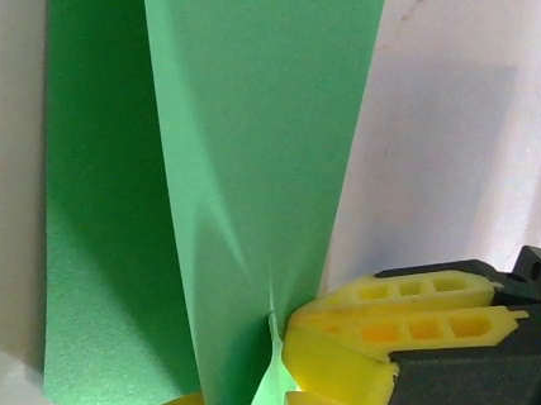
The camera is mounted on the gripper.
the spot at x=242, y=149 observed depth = 12cm
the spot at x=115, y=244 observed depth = 10cm
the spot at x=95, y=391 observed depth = 10cm
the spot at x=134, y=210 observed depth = 10cm
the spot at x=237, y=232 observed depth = 13cm
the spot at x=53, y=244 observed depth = 9cm
